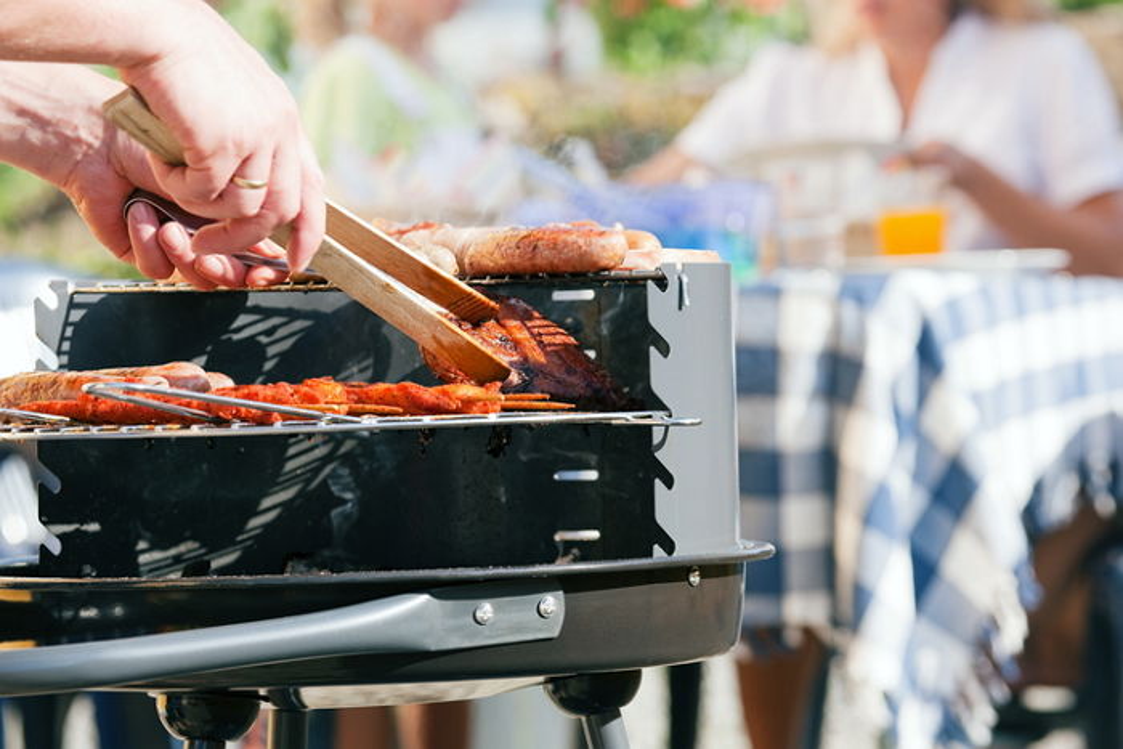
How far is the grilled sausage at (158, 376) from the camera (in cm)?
192.5
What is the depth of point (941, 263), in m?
3.11
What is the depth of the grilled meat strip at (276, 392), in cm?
191.6
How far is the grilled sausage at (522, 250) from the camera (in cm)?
199.8
